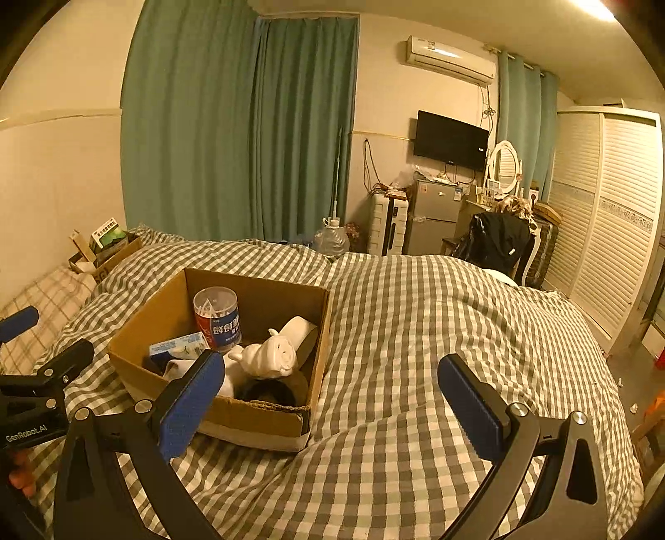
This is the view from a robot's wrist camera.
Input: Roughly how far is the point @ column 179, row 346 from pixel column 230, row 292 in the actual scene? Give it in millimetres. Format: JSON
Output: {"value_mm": 107}
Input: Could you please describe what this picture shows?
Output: The picture shows a bedroom in which a cardboard box of assorted items rests on a checked bedspread, with gripper jaws in the foreground and curtains, a television and a wardrobe in the background.
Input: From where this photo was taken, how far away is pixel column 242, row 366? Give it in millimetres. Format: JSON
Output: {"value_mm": 254}
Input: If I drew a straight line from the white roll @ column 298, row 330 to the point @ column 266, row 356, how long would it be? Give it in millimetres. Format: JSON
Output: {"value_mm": 64}
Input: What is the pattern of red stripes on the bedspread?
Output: The bedspread does not have red stripes; it has a dark-and-white checked pattern.
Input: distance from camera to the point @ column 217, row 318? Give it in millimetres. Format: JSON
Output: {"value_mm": 292}
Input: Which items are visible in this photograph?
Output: Visible items include a bed with a checked cover, a cardboard box, a cylindrical container, green curtains, an air conditioner, a television, a small refrigerator, a suitcase, an oval mirror, a white wardrobe and black gripper jaws with blue pads.
